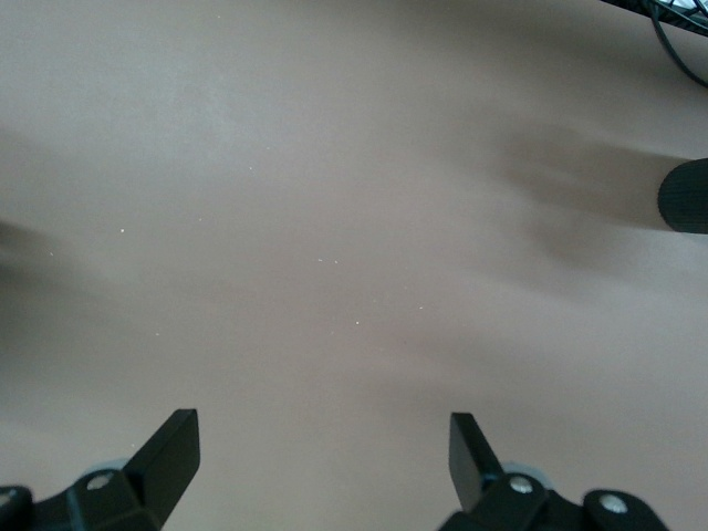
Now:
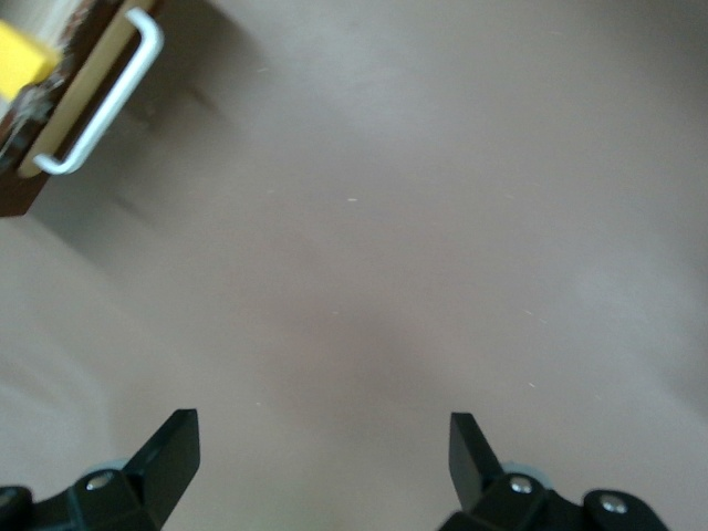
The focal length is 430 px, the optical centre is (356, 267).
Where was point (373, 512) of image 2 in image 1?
[283, 503]
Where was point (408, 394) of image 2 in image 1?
[257, 381]
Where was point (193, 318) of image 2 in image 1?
[40, 396]
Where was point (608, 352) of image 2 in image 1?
[409, 267]
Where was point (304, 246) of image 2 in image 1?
[103, 290]
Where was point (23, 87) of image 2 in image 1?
out of view
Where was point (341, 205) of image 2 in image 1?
[116, 242]
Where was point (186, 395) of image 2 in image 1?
[68, 469]
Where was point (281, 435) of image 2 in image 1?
hidden
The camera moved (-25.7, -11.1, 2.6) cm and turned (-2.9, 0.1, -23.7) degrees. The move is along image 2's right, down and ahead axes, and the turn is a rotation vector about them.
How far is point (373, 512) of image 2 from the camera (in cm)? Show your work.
In image 1: (283, 503)
Lens distortion: small
Without the rotation = (283, 503) rotated by (2.9, -0.1, 23.7) degrees = (202, 428)
Disparity in x = 202 - 373 = -171 px
Pixels from centre = 202 - 356 = -154 px
Depth = (focal length · move right - pixels from centre · move ahead) / disparity = (430 · (-25.7) - (-154) · 2.6) / (-171) = (-11051 - (-400.4)) / (-171) = -10650.6 / (-171) = 62.3 cm
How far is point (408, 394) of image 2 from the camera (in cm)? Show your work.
In image 1: (257, 381)
Lens distortion: small
Without the rotation = (257, 381) rotated by (2.9, -0.1, 23.7) degrees = (224, 310)
Disparity in x = 224 - 408 = -184 px
Pixels from centre = 224 - 356 = -132 px
Depth = (focal length · move right - pixels from centre · move ahead) / disparity = (430 · (-25.7) - (-132) · 2.6) / (-184) = (-11051 - (-343.2)) / (-184) = -10707.8 / (-184) = 58.2 cm
